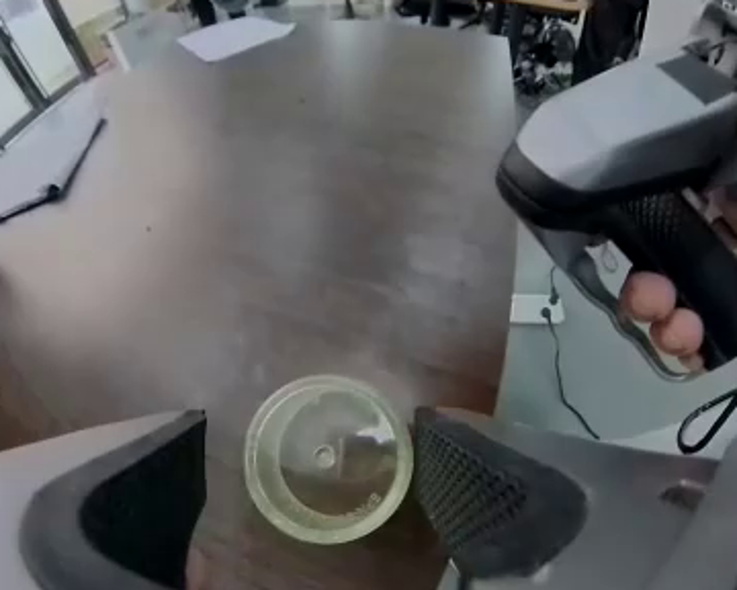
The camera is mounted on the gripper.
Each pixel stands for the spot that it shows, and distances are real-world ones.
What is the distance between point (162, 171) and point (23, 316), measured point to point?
approx. 22.2 centimeters
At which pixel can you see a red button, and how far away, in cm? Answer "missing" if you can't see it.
missing
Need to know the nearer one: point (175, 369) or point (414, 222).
point (175, 369)
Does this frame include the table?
yes
